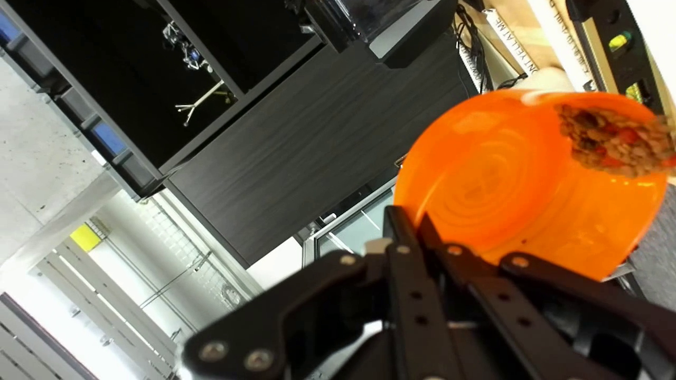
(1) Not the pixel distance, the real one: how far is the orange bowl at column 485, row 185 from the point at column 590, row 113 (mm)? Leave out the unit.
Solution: 58
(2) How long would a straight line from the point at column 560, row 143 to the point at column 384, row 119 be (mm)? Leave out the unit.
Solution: 924
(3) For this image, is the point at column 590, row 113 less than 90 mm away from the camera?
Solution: No
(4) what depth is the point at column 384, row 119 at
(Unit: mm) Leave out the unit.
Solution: 1100
